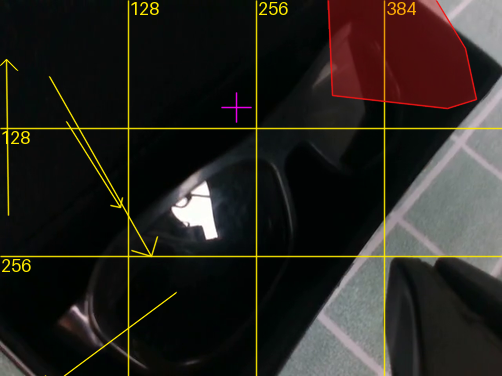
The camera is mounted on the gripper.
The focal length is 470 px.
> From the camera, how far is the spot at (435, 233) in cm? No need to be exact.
About 16 cm
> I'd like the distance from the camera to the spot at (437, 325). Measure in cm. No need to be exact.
About 8 cm
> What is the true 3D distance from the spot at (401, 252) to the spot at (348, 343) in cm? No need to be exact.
About 3 cm
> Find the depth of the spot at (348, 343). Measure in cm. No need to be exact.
About 13 cm
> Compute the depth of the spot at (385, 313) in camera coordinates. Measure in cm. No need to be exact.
About 12 cm
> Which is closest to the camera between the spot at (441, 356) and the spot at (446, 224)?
The spot at (441, 356)
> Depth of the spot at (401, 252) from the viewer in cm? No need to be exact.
About 15 cm
